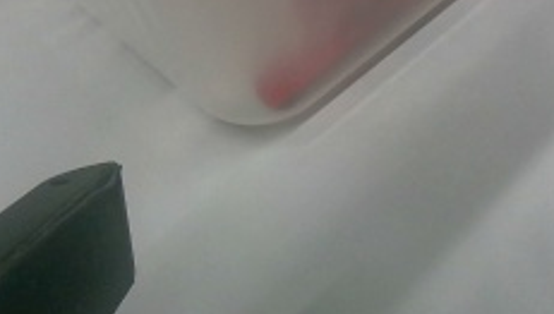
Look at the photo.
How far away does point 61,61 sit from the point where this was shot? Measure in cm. 20.1
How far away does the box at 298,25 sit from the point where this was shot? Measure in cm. 12.6
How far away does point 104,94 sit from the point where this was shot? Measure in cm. 18.6
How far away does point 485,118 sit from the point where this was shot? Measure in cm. 14.8
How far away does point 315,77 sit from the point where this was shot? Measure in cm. 14.4
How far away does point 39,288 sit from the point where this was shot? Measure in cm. 7.3
